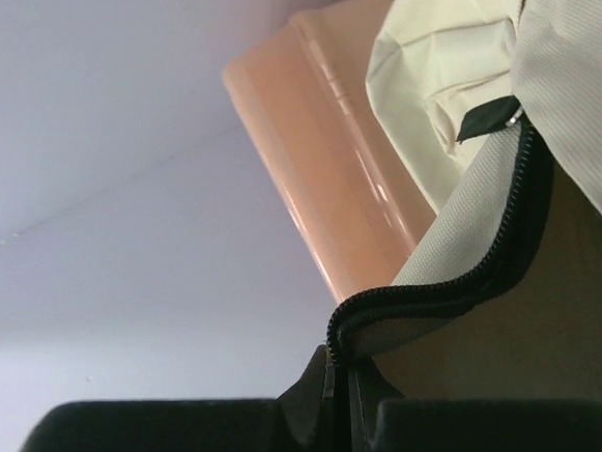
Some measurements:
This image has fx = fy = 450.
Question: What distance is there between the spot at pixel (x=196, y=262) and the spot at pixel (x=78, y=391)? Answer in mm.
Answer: ~305 mm

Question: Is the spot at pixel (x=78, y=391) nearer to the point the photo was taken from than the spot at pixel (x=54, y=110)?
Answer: No

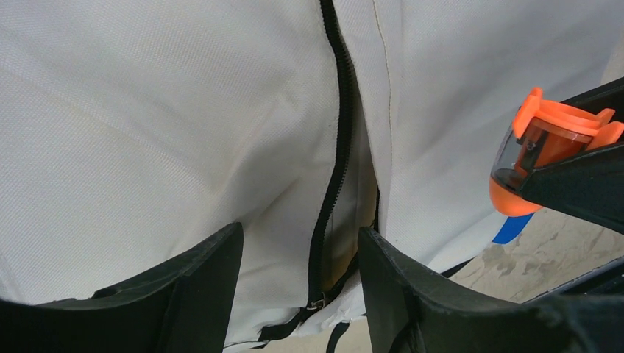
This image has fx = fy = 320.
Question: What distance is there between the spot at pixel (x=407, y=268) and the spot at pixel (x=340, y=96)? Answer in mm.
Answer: ~76 mm

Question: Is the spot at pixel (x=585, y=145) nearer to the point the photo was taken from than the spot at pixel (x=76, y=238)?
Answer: Yes

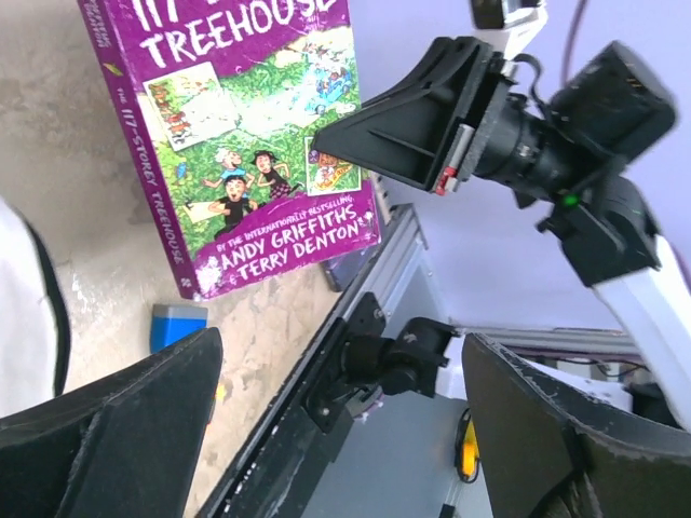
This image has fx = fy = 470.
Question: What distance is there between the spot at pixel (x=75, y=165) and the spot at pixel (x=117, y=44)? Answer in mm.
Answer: ~149 mm

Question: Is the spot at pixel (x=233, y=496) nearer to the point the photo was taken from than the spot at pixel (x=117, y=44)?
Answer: No

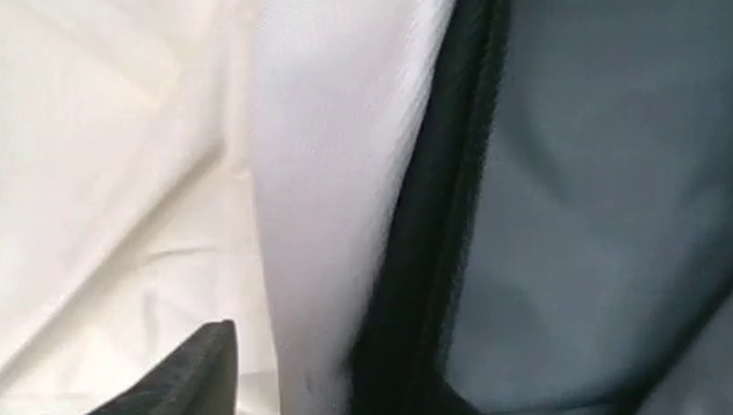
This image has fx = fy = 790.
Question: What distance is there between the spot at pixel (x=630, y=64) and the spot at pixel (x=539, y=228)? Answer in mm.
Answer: ~61 mm

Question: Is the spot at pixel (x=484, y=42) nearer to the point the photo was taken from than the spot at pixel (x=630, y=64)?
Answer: Yes

